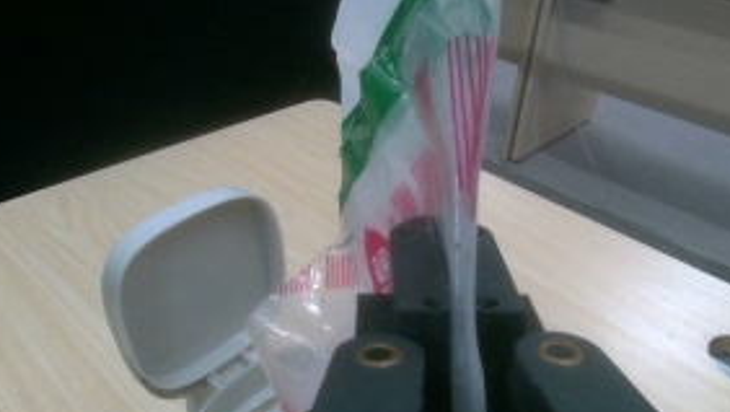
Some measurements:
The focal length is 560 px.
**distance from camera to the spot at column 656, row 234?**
Roughly 1719 millimetres from the viewpoint.

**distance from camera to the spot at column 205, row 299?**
Roughly 227 millimetres from the viewpoint.

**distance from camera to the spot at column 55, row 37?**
Roughly 589 millimetres from the viewpoint.

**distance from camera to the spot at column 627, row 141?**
Roughly 2221 millimetres from the viewpoint.

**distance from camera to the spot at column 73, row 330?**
Roughly 393 millimetres from the viewpoint.

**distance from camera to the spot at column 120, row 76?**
Roughly 650 millimetres from the viewpoint.

